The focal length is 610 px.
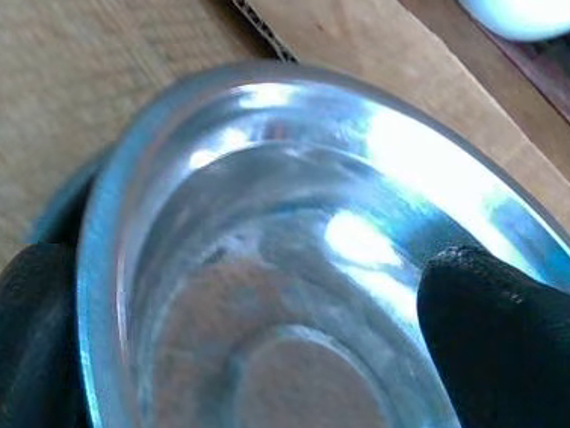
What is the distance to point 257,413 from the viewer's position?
135 mm

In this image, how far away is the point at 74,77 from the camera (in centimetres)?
17.1

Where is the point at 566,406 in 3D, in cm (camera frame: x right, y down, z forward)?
(3.1, 2.1, 7.2)

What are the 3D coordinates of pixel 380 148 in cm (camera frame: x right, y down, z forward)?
(2.4, -1.7, 16.1)

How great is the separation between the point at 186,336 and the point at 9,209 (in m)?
0.051

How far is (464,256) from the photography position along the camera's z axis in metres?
0.099

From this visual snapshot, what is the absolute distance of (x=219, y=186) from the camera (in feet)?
0.445

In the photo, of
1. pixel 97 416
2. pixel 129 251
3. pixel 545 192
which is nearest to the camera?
pixel 97 416

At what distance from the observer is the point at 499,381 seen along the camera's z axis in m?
0.085

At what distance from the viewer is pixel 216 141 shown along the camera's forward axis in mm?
128

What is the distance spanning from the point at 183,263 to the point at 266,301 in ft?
0.086

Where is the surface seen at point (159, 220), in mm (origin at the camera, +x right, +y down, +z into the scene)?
(-24, 1, 116)

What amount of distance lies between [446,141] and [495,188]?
19 mm

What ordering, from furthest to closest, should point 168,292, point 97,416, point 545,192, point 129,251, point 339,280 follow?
1. point 545,192
2. point 339,280
3. point 168,292
4. point 129,251
5. point 97,416

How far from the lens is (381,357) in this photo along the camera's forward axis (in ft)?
0.521

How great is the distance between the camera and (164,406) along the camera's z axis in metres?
0.119

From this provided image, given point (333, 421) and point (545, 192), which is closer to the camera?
point (333, 421)

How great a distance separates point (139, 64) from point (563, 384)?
6.16 inches

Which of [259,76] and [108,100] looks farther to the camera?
[108,100]

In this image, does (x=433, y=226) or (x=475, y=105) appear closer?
(x=433, y=226)

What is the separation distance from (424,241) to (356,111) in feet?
0.137

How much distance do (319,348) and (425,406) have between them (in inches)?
1.14

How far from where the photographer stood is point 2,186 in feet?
0.451
